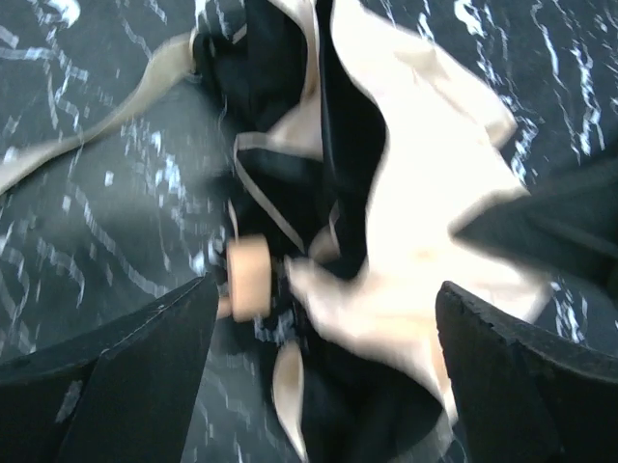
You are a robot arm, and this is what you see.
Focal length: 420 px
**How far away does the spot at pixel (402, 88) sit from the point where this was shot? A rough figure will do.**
18 cm

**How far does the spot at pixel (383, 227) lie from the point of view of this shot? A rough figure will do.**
18 cm

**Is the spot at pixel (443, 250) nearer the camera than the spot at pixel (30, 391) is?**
nope

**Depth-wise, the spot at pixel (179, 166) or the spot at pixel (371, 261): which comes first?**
the spot at pixel (371, 261)

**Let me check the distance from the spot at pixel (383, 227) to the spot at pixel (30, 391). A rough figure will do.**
15 cm

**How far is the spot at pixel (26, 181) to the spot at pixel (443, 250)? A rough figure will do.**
23 cm

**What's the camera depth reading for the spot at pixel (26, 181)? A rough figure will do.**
24 cm

